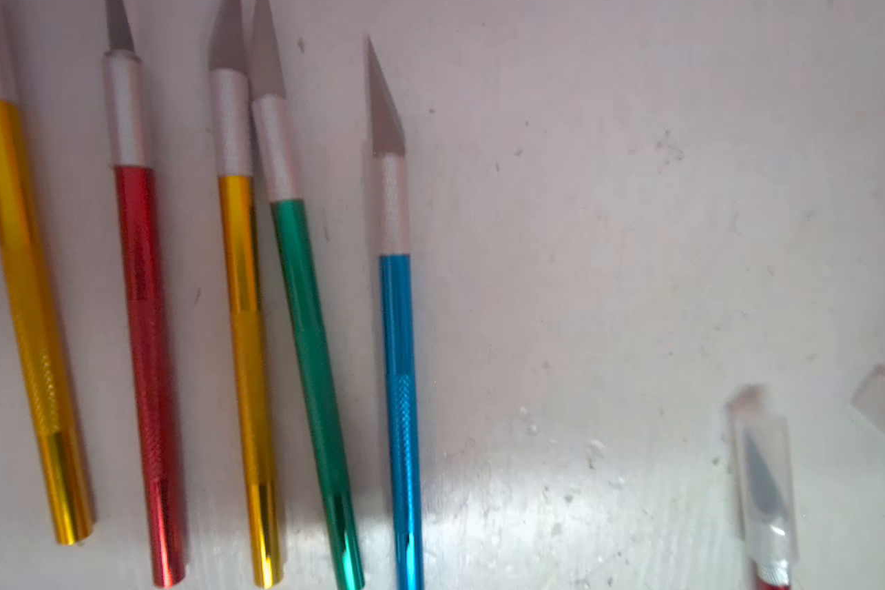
From which side of the photo should a sideways-moving cover start so that the translucent whitish plastic cap at pixel (x=761, y=429) stays visible longer than the metallic red handle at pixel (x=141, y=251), left or right?
left
Is it untrue that the metallic red handle is not right of the translucent whitish plastic cap at pixel (x=761, y=429)?
no
